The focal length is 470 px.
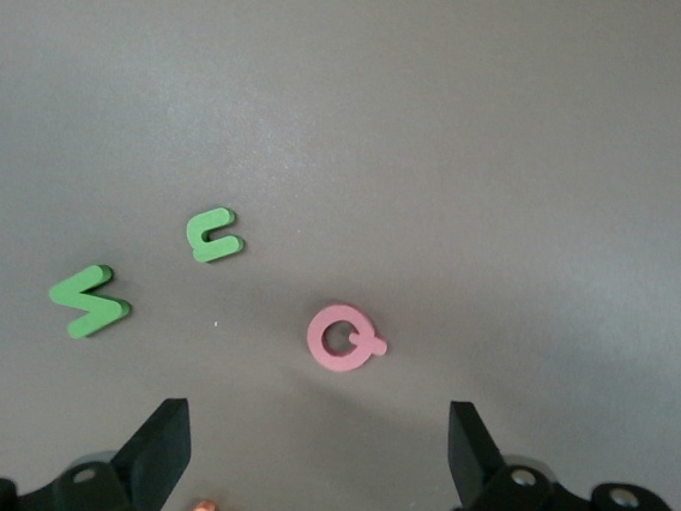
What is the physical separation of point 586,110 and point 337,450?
20.8cm

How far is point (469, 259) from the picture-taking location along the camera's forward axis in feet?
0.75

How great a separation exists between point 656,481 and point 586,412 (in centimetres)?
4.9

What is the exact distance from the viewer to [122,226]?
24.0 cm

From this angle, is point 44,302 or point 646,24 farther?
point 44,302

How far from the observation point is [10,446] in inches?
9.96

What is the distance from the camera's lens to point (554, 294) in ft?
0.74

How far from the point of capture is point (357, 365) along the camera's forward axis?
22.7 cm

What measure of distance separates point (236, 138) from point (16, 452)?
0.21 metres

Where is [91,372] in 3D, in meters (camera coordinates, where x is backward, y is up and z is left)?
(-0.247, -0.062, 0.132)

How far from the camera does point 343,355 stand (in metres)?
0.23

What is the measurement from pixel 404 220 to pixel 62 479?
0.17m

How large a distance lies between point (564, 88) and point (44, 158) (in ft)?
0.86

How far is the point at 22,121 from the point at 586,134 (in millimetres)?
284

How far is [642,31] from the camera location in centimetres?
21.4

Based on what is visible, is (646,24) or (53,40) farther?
(53,40)

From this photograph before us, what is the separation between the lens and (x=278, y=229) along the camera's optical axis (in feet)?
0.77

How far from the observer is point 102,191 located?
0.786ft

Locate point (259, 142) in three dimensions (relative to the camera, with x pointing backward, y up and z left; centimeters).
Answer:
(-23.2, 5.6, 4.0)

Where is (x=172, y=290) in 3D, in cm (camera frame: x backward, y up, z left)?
(-24.0, -1.8, 8.7)
